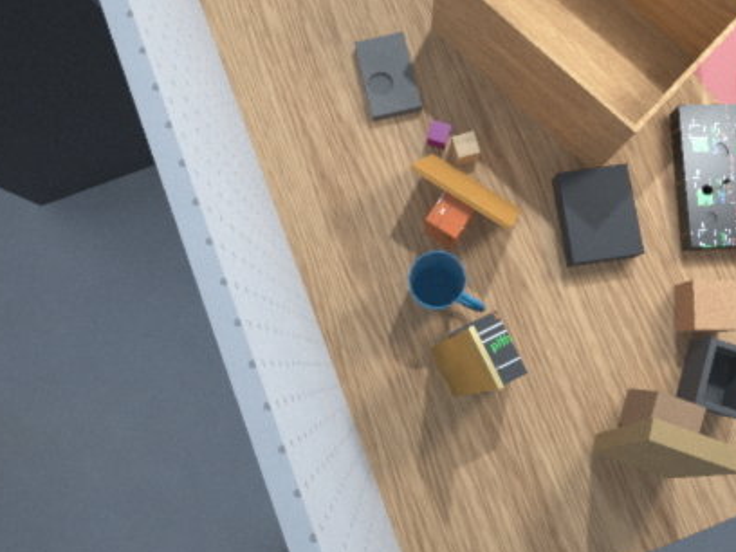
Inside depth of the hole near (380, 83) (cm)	0.6 centimetres
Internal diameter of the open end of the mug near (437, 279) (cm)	7.3 centimetres
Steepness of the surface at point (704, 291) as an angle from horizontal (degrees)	0°
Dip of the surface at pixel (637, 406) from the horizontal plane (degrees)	90°
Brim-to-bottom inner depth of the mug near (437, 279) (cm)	8.9 centimetres
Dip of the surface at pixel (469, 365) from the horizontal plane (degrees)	78°
